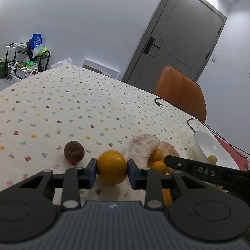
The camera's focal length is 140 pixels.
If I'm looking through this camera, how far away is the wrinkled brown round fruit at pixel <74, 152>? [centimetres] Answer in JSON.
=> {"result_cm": 15.6}
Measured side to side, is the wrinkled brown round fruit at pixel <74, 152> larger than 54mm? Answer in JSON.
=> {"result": false}
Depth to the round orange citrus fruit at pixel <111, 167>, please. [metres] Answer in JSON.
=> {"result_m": 0.131}
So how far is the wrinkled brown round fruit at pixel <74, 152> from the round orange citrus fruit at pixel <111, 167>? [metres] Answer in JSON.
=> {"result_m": 0.050}
